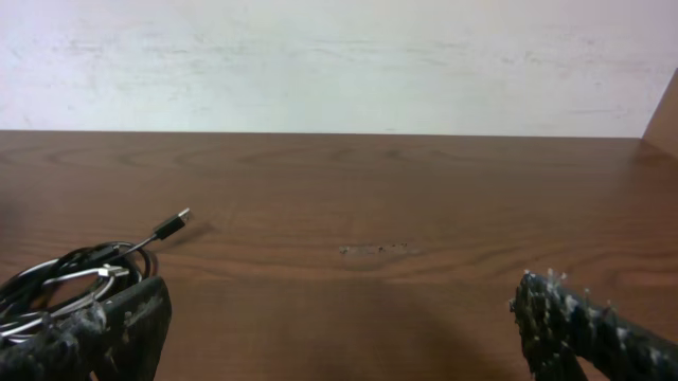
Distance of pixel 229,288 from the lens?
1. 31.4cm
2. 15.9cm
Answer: 1
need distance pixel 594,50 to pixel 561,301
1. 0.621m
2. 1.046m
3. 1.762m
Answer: 1
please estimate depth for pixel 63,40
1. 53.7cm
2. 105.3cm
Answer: 1
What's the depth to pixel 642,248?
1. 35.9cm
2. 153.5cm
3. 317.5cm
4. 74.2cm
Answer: 1
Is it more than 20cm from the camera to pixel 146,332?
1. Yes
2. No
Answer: 2
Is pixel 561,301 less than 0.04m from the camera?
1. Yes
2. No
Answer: 2
